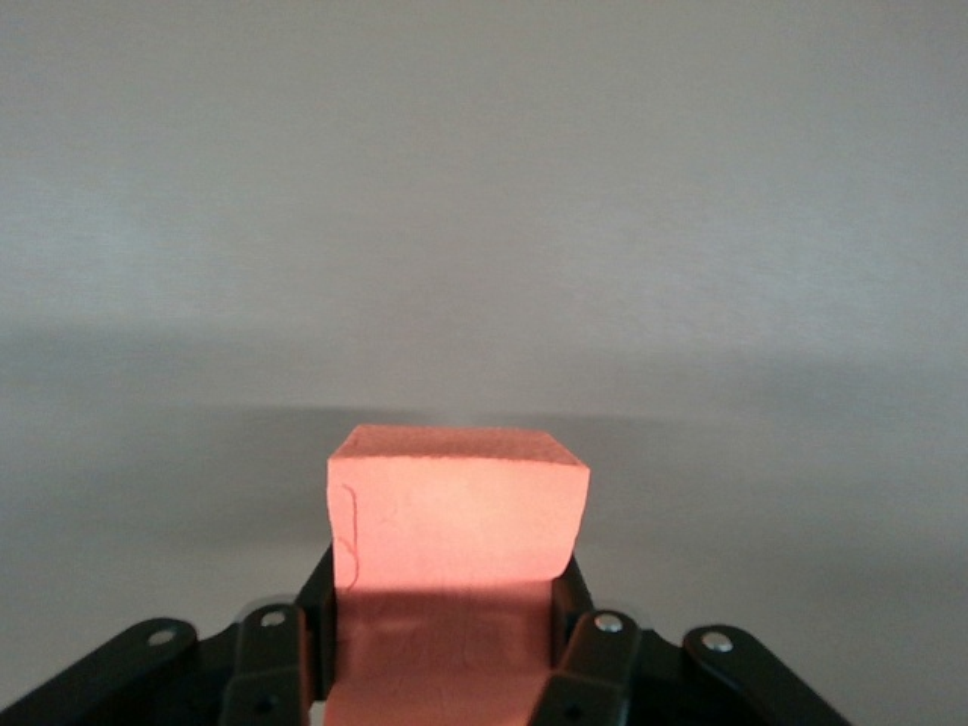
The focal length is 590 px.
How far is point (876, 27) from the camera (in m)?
0.279
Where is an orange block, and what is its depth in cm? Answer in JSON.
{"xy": [456, 521], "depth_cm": 13.2}
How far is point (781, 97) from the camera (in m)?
0.279
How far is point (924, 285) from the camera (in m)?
0.293
